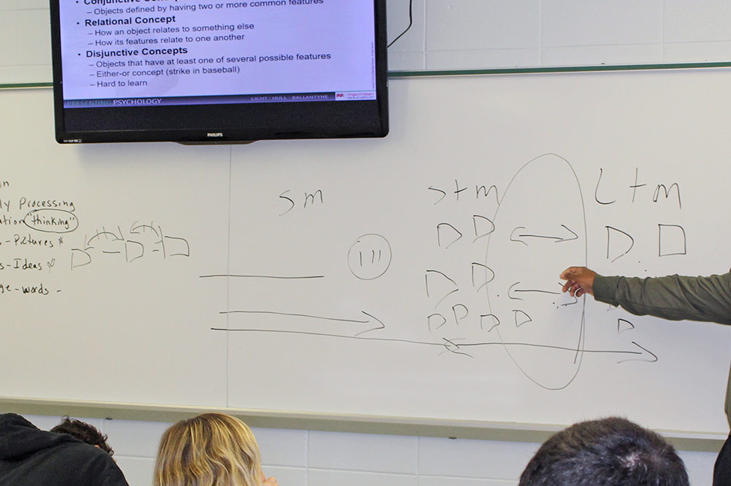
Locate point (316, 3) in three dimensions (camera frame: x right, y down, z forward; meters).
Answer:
(-0.18, -0.84, 4.14)

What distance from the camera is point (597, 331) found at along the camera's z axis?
4003 millimetres

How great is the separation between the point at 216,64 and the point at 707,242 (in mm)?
1838

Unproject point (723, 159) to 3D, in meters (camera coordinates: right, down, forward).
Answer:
(1.18, -0.27, 3.92)

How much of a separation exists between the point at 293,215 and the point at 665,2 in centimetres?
148

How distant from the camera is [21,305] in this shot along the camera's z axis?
4.57 meters

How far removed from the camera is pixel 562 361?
403cm

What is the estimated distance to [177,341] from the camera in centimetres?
440

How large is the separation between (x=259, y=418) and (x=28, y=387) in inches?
39.6

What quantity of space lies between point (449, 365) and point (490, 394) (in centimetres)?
17

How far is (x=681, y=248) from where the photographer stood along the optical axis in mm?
3936

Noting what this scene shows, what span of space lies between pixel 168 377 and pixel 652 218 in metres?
1.87

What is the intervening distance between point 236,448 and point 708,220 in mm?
2360

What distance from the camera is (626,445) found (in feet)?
4.31

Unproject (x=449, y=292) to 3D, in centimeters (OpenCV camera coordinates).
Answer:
(30, 18, 414)

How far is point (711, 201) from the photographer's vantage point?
12.9 ft

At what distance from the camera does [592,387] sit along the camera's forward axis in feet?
13.1

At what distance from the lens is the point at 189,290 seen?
4390 mm
